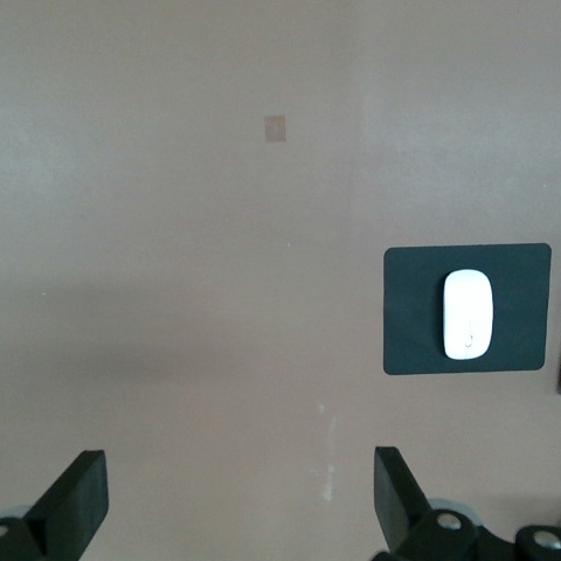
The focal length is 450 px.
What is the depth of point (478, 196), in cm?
54.0
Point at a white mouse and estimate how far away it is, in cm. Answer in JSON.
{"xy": [469, 297], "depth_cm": 54.4}
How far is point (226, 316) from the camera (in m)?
0.562
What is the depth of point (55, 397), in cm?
57.9
